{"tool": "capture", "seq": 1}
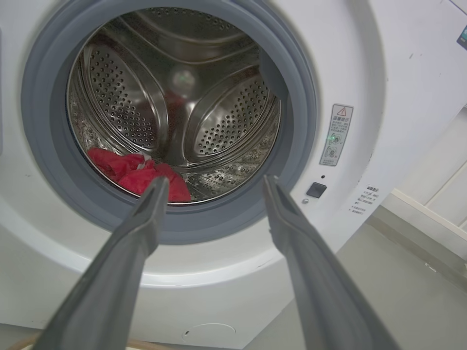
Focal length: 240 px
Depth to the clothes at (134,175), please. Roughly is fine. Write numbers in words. four hundred forty-nine millimetres
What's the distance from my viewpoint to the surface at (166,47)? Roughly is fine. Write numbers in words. five hundred fifty millimetres
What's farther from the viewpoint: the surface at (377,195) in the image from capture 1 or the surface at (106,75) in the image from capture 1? the surface at (106,75) in the image from capture 1
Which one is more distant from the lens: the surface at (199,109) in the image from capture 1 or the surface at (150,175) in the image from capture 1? the surface at (199,109) in the image from capture 1
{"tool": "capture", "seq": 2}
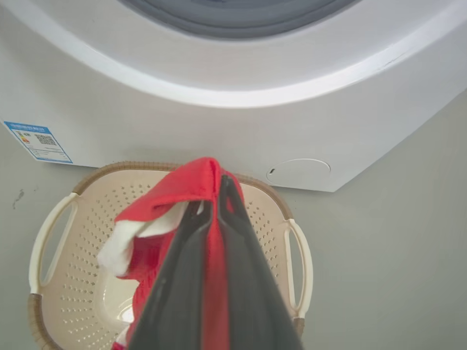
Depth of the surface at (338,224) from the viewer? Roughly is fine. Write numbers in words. five hundred twenty-two millimetres
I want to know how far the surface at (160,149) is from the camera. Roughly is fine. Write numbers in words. three hundred ninety-three millimetres
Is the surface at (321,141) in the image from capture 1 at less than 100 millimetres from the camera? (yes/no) no
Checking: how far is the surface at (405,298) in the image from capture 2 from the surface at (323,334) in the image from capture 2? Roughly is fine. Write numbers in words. one hundred eighty-seven millimetres
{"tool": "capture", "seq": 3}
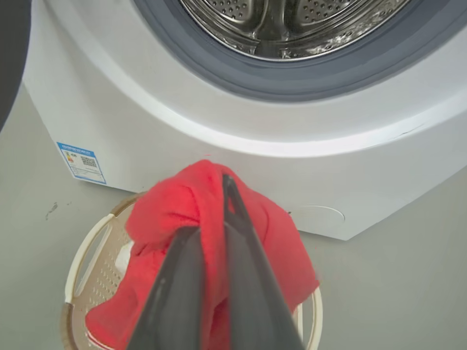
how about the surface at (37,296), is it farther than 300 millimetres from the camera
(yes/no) yes
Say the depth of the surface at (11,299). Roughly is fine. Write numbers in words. three hundred seventy millimetres
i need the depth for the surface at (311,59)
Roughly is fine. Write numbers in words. three hundred twenty millimetres
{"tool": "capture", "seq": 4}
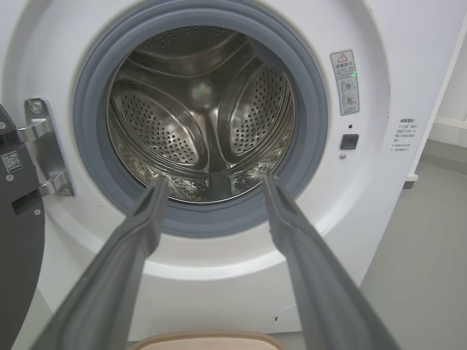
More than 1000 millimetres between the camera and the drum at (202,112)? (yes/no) no
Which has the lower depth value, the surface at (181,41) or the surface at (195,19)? the surface at (195,19)
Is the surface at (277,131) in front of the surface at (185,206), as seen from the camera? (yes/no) no
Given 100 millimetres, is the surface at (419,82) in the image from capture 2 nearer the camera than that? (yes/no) no
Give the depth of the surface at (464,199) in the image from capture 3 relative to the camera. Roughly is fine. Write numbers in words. seven hundred forty-six millimetres
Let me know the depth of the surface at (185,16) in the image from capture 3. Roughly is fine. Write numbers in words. two hundred seventy millimetres
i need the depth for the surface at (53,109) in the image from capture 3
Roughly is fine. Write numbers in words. three hundred thirty-five millimetres
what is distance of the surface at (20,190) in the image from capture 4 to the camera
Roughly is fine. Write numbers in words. two hundred sixty-one millimetres
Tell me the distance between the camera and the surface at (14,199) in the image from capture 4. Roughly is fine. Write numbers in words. two hundred fifty-six millimetres
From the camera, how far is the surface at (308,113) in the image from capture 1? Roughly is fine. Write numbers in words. two hundred eighty-seven millimetres
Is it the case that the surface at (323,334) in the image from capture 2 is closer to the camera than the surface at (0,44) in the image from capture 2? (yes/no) no
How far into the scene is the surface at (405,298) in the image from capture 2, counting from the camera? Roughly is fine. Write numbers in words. four hundred sixty-five millimetres
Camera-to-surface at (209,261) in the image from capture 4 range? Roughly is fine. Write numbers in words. four hundred thirty-eight millimetres
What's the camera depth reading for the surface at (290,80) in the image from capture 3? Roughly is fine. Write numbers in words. two hundred eighty millimetres
